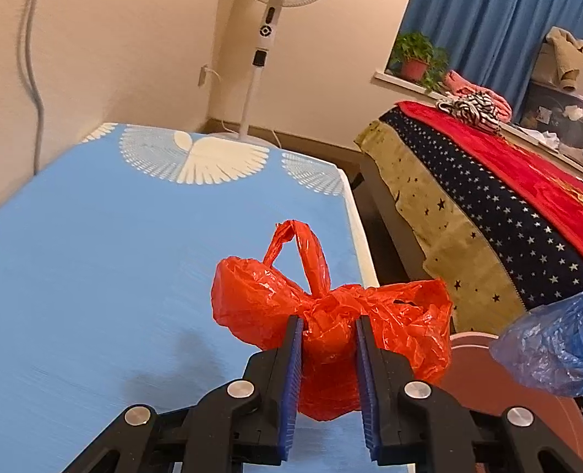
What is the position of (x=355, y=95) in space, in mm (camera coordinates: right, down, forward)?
(297, -689, 1533)

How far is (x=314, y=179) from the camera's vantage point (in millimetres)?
535

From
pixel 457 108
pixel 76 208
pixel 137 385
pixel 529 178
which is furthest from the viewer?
pixel 457 108

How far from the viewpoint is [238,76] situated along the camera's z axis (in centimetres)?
146.0

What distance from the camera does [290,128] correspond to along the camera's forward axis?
160.9 centimetres

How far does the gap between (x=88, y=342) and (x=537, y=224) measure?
0.555 metres

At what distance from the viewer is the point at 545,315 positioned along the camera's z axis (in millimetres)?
181

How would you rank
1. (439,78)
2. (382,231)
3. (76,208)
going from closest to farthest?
1. (76,208)
2. (382,231)
3. (439,78)

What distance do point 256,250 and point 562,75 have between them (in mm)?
2407

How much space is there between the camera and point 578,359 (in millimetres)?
142

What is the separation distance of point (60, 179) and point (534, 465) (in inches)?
20.25

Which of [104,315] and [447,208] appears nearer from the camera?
[104,315]

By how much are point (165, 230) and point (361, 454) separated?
0.970 feet

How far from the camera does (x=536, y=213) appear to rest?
418 mm

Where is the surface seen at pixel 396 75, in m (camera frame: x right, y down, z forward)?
(0.550, -0.886, 1.646)

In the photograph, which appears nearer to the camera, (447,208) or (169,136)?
(169,136)

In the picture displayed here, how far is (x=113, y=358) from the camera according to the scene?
8.58 inches

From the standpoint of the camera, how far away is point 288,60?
141.8cm

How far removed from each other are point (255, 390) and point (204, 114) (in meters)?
1.588

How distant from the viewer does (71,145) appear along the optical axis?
46.8 cm

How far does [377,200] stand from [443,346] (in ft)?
3.167

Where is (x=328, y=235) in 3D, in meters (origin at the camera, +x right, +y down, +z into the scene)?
(0.045, -0.001, 0.417)

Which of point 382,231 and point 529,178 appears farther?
point 382,231
